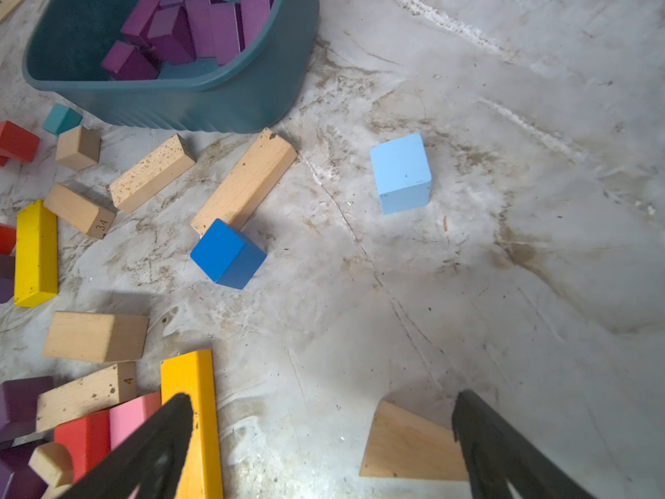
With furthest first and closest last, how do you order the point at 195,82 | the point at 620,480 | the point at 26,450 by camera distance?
the point at 26,450, the point at 195,82, the point at 620,480

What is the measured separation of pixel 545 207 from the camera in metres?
0.161

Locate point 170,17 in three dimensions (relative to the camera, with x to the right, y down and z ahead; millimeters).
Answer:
(-145, -193, 245)

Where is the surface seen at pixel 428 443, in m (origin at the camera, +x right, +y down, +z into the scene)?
(0.042, 0.079, 0.124)

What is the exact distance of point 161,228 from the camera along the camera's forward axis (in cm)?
22.8

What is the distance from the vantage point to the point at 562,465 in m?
0.132

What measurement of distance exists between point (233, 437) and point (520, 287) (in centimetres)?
18.6

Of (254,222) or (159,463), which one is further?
(254,222)

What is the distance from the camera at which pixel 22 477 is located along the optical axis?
0.578 ft

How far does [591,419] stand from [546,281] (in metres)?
0.061

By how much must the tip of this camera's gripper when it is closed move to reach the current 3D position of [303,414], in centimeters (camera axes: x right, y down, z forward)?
(-1.5, 4.0, 6.9)

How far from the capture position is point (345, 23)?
232 mm

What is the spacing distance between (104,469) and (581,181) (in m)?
0.229

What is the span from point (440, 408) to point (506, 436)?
3.28 inches

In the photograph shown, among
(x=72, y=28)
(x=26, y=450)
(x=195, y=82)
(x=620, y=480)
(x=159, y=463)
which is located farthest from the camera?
(x=72, y=28)

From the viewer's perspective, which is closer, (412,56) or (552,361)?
(552,361)

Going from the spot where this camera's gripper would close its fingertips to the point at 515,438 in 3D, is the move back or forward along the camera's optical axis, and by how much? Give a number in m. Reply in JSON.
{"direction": "back", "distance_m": 0.023}

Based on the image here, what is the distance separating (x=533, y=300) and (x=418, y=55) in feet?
0.570

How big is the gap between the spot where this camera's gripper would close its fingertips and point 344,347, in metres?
0.074

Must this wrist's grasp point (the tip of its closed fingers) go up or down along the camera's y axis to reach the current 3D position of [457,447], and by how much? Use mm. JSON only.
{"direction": "down", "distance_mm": 31}

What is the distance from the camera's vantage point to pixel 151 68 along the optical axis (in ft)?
0.883

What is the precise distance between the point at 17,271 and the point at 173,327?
0.559 feet

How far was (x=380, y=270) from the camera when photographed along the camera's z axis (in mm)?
174

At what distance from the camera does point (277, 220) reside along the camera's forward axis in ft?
0.661

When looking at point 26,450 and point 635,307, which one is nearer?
point 635,307

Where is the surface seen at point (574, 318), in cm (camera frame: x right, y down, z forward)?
(12.2, 3.3, 14.5)

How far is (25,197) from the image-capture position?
0.287m
